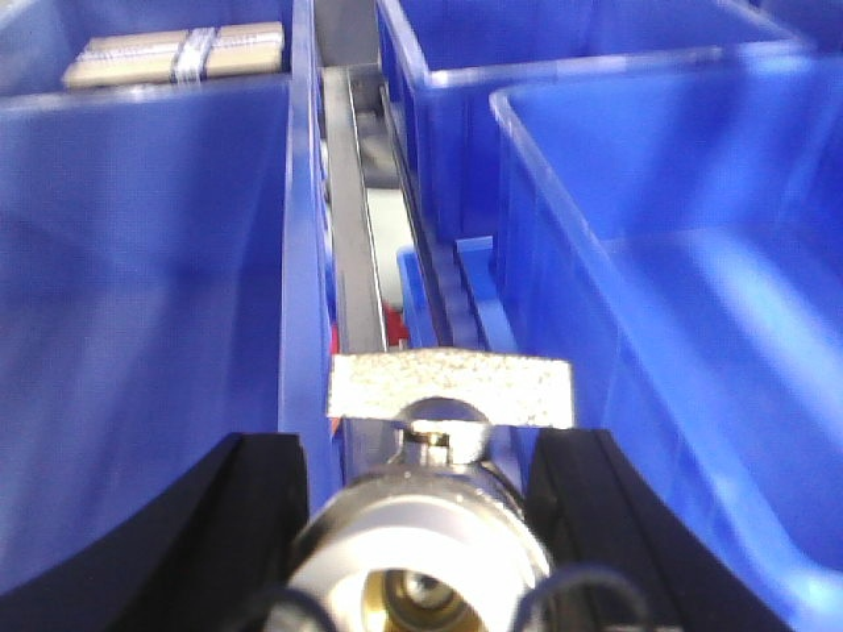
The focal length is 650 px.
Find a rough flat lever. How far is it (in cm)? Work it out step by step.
Position in the image: (451, 390)
Edge pixels: (330, 380), (572, 391)
Apparent size = √((572 − 330)² + (391 − 380)²) = 242 px
Actual size ≈ 4.8 cm
Depth = focal length × actual size / apparent size = 650 × 4.8 / 242 = 12.9 cm
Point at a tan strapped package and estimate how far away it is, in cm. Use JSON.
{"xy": [178, 54], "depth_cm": 78.1}
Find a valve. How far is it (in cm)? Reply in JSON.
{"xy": [419, 554], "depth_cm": 9.1}
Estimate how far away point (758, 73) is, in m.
0.520
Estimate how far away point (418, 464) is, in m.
0.112
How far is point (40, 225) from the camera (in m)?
0.521
